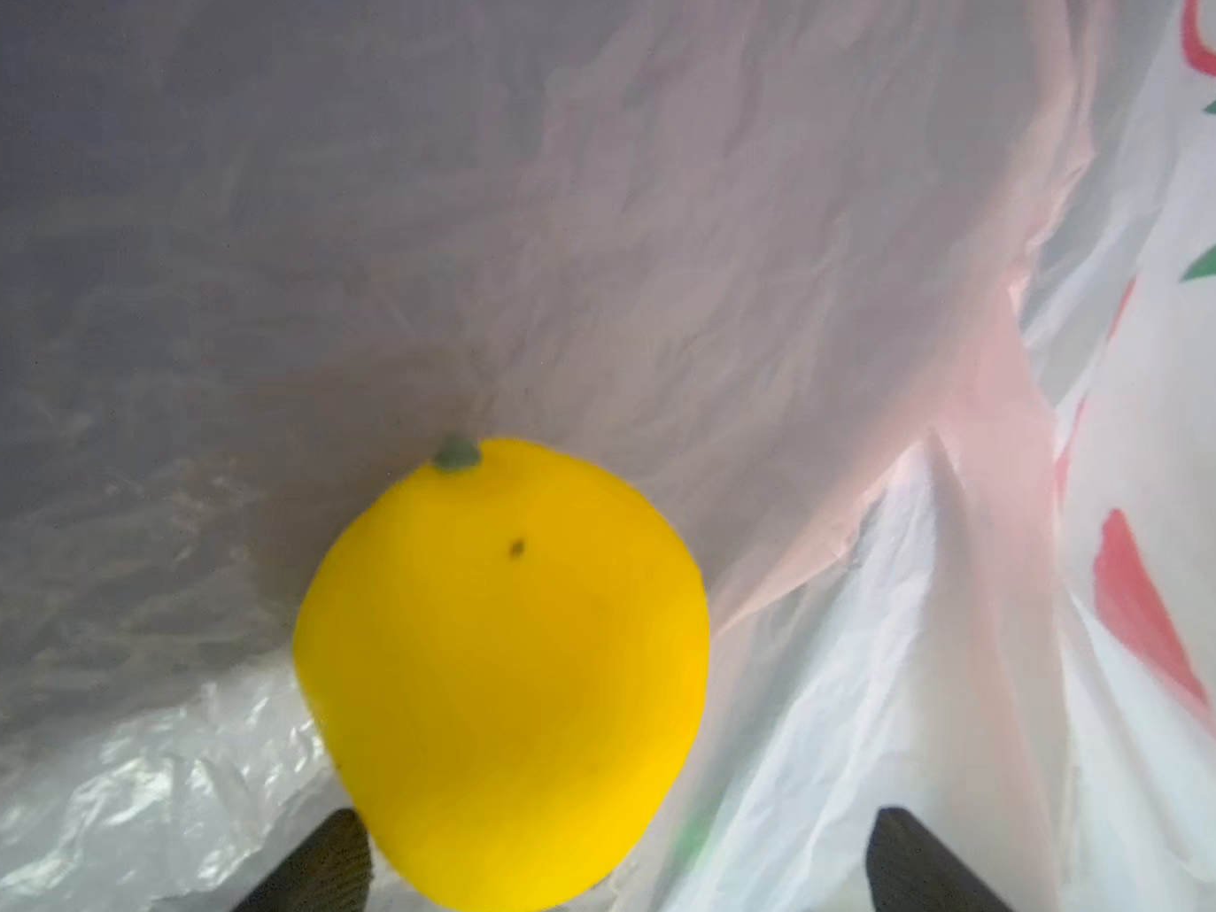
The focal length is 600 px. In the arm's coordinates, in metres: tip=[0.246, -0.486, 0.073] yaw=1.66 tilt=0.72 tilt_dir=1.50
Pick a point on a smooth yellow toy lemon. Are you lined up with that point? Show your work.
Smooth yellow toy lemon: pixel (505, 612)
Going straight down, the gripper lands at: (620, 853)
Error right in the picture ≈ -0.005 m
Error up in the picture ≈ 0.040 m
Picture right, in the arm's axes = (cos(yaw), sin(yaw)) = (cos(1.66), sin(1.66)) = (-0.089, 0.996)
Picture up, in the arm's axes = (-sin(yaw), cos(yaw)) = (-0.996, -0.089)
Move = error right * picture right + error up * picture up = -0.005 * (-0.089, 0.996) + 0.040 * (-0.996, -0.089) = (-0.039, -0.009) m
Target = tip + move = (0.246, -0.486) + (-0.039, -0.009) = (0.207, -0.495) m
Length of the move = sqrt((-0.039)^2 + (-0.009)^2) = 0.040 m
Lined up (within 0.02 m)? 0.040 >= 0.02, so no
